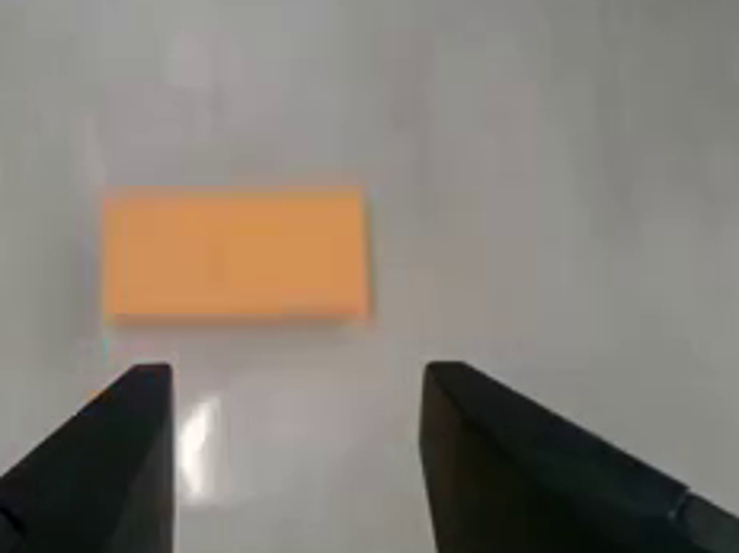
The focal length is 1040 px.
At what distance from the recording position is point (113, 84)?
0.252 meters

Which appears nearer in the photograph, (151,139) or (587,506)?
(587,506)

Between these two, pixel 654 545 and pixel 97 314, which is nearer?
pixel 654 545

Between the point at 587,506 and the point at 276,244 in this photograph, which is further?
the point at 276,244

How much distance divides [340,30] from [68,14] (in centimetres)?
6.9

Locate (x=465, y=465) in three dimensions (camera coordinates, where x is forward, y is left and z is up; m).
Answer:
(0.097, -0.008, -0.017)

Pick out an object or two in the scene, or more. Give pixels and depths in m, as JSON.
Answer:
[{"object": "orange block", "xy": [231, 263], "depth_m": 0.233}]

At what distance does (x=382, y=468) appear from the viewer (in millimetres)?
234

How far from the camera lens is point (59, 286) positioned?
0.242 m

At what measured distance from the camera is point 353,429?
9.28 inches

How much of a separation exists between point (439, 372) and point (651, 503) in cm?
3.4

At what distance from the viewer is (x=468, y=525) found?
9.7 centimetres

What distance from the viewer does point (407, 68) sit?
25.2cm

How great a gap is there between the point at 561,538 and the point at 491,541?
14mm

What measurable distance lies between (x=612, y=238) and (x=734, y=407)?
0.144ft

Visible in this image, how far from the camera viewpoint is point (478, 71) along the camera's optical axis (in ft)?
0.827

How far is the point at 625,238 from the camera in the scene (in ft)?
0.799

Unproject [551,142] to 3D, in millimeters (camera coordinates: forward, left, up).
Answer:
(248, -41, 31)
